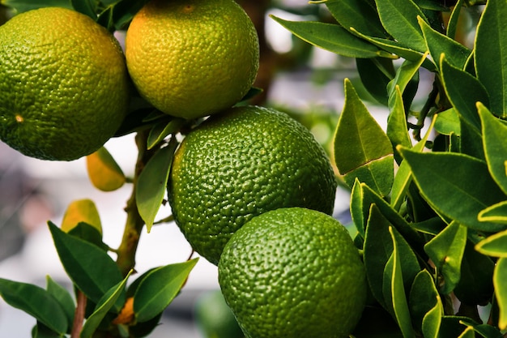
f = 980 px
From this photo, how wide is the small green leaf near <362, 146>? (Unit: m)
0.019 m
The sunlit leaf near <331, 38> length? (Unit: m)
0.046 m
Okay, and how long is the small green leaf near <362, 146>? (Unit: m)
0.040 m
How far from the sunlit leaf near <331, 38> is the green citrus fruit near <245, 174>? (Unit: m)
0.061 m
